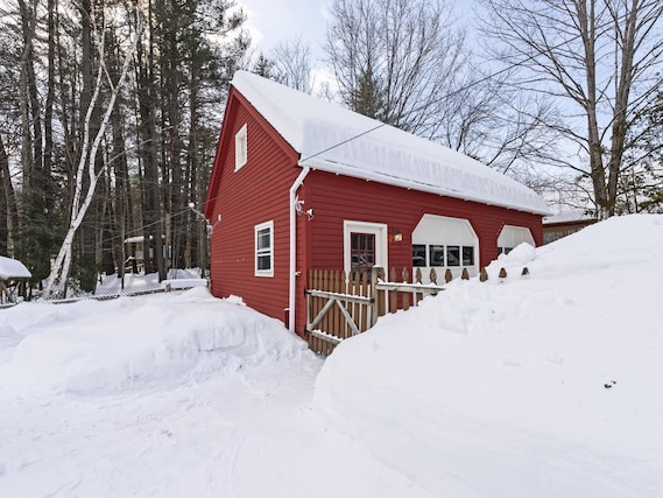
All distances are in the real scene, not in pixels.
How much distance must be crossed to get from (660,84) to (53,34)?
20.9 metres

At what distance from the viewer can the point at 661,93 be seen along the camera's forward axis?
28.2 ft

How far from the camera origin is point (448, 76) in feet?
56.2

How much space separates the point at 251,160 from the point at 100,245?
13.2 meters

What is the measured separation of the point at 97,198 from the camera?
1717 centimetres

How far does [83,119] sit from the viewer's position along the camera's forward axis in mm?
14432

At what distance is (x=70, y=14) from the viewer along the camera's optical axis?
43.2ft

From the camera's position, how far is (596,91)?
10021 millimetres

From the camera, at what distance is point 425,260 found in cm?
826

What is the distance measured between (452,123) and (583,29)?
385 inches

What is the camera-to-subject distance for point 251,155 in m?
8.60

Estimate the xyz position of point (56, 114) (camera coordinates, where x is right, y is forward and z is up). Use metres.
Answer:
(-12.56, 15.46, 6.13)

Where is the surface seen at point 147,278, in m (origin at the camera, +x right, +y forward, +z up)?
(-10.30, 18.80, -1.64)

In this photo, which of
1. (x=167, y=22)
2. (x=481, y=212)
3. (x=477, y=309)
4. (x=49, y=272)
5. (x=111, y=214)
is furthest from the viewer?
(x=111, y=214)

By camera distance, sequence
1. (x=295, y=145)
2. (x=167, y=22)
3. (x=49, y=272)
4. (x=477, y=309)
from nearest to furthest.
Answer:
(x=477, y=309), (x=295, y=145), (x=49, y=272), (x=167, y=22)

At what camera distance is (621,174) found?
31.3 feet

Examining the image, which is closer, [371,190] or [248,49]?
[371,190]

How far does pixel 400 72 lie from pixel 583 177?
10458 millimetres

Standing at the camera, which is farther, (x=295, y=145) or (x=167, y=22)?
(x=167, y=22)

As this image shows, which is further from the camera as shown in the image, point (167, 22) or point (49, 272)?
point (167, 22)

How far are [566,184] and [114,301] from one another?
17227 millimetres

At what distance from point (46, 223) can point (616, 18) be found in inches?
784

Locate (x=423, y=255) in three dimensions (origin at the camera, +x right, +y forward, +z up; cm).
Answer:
(233, 823, -18)
